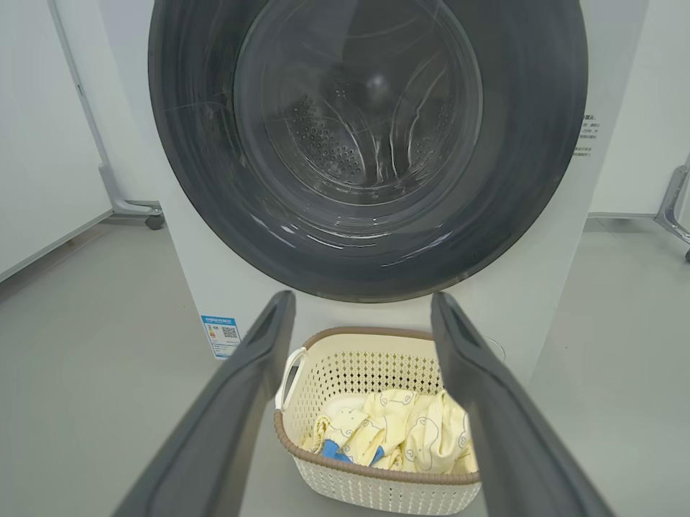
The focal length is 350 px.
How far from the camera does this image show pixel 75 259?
1118mm

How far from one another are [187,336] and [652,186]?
1.338 metres

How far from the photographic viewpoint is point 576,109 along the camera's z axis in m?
0.323

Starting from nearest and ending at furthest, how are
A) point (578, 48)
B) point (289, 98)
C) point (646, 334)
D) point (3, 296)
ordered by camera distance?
point (578, 48) < point (289, 98) < point (646, 334) < point (3, 296)

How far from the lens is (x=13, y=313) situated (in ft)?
2.964

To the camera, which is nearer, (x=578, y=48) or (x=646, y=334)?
(x=578, y=48)

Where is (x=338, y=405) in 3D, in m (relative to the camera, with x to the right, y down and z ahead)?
(-0.010, 0.248, 0.605)

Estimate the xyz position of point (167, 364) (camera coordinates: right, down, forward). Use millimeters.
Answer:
(-355, 213, 729)

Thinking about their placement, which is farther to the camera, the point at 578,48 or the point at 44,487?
the point at 44,487

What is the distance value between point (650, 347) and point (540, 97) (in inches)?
25.55

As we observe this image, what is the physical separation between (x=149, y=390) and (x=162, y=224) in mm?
754

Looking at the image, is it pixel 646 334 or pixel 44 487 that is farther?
pixel 646 334

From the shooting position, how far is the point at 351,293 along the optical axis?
49.7cm

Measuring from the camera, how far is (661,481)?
47.2 cm

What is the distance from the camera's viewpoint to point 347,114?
0.452 m

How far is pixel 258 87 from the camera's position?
427 mm

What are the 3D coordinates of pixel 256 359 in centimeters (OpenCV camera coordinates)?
(-2.0, 2.3, 8.4)

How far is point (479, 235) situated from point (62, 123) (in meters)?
1.263

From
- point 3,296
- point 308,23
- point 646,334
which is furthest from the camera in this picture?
point 3,296

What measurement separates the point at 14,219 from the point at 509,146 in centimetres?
121.8

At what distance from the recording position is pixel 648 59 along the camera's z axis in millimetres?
825

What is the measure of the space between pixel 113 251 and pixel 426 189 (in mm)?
1085

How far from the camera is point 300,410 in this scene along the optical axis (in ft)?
1.687
